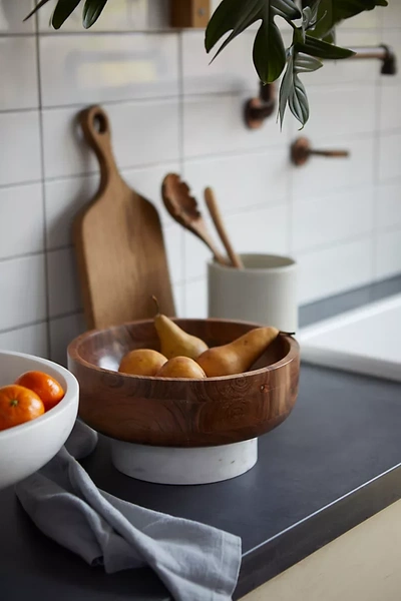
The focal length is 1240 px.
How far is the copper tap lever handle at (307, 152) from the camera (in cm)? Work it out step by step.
Endpoints: (290, 160), (349, 151)
Real size ~ 10.4 cm
Size in the image = sqrt((349 - 290)**2 + (160 - 151)**2) = 60 px
Depth = focal length * real size / size in the image = 1240 * 10.4 / 60 = 214.9 cm
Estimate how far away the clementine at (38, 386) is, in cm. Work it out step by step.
Endpoints: (26, 372), (59, 403)
Real size ~ 4.8 cm
Size in the image = sqrt((59 - 26)**2 + (403 - 372)**2) = 45 px
Depth = focal length * real size / size in the image = 1240 * 4.8 / 45 = 132.3 cm
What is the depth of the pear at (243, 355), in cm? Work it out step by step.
Endpoints: (201, 367), (279, 332)
Real size ~ 10.5 cm
Size in the image = sqrt((279 - 201)**2 + (367 - 332)**2) = 85 px
Depth = focal length * real size / size in the image = 1240 * 10.5 / 85 = 153.2 cm
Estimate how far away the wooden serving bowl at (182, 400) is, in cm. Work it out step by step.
Endpoints: (67, 367), (299, 367)
Real size ~ 26.3 cm
Size in the image = 299 - 67 = 232 px
Depth = focal length * real size / size in the image = 1240 * 26.3 / 232 = 140.6 cm
